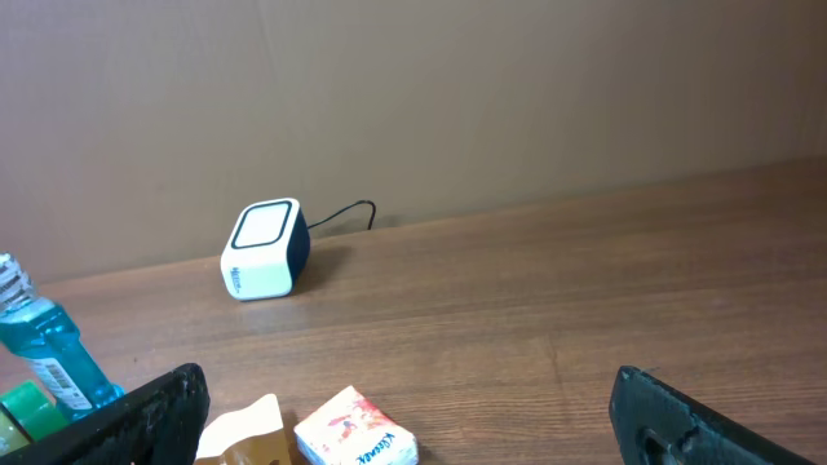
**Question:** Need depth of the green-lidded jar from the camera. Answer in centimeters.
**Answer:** 32.6

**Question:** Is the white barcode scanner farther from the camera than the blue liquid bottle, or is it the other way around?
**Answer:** white barcode scanner

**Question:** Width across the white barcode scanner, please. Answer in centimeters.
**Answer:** 11.1

